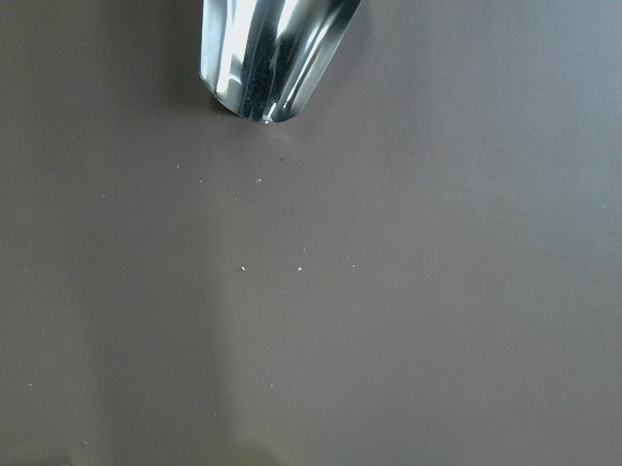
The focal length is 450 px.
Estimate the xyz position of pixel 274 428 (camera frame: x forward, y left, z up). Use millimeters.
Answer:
(333, 28, -146)

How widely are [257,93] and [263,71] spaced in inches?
0.58

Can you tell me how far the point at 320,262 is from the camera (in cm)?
32.1

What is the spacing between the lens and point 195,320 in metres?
0.322

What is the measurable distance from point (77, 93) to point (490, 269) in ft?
1.027

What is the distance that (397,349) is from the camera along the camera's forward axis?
1.084 feet

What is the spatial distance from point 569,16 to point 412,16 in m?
0.110

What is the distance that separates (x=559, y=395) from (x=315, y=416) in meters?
0.185

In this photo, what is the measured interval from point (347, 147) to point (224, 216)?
0.326 feet

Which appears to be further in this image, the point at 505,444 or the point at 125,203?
the point at 505,444

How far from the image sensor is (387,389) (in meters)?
0.333

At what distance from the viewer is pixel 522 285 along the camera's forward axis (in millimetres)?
329

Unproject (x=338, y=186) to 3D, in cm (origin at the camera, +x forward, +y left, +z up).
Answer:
(31.7, -1.9, 3.2)

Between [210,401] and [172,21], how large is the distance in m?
0.267

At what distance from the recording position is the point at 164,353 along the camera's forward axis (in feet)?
1.060

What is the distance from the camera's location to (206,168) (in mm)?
311

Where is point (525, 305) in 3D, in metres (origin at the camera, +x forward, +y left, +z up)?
(0.331, -0.157, -0.054)

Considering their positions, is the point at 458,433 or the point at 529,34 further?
the point at 458,433

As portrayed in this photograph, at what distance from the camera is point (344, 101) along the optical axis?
0.311m

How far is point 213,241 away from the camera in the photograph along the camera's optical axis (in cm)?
31.7
